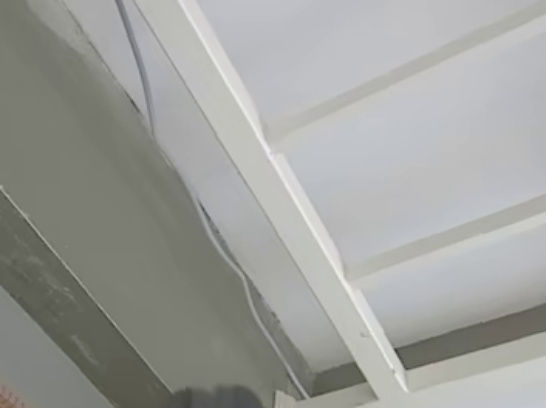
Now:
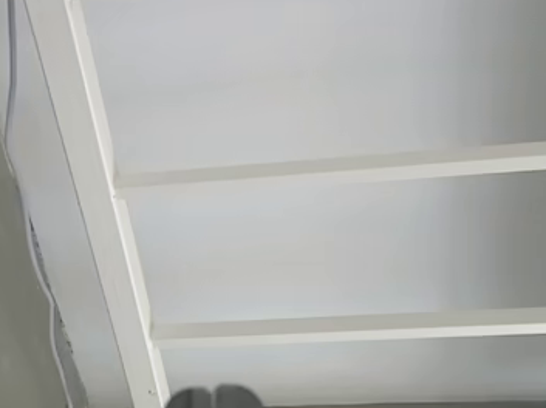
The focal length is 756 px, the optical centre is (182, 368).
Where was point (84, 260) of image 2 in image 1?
[261, 226]
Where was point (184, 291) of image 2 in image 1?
[370, 224]
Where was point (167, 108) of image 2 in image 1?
[299, 47]
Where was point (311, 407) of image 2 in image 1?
out of view
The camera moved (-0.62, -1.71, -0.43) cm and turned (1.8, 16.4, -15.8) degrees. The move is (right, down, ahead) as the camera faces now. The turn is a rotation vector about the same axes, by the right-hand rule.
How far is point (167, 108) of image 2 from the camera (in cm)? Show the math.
Match in image 1: (299, 47)
Lens distortion: small
With the camera's turn undone = (299, 47) rotated by (-1.8, -16.4, 15.8) degrees = (161, 93)
Parallax in y = 93 − 108 = -15 px
Pixels from centre = 93 − 368 = -275 px
Depth = (focal length × move down − pixels from centre × move ahead) / parallax = (756 × (-1.71) − (-275) × (-0.43)) / (-15) = (-1292.76 − 118.25) / (-15) = -1411.01 / (-15) = 94.1 cm
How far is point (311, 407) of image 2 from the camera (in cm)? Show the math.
Match in image 1: out of view, so can't triangulate
Depth ≈ 121.1 cm
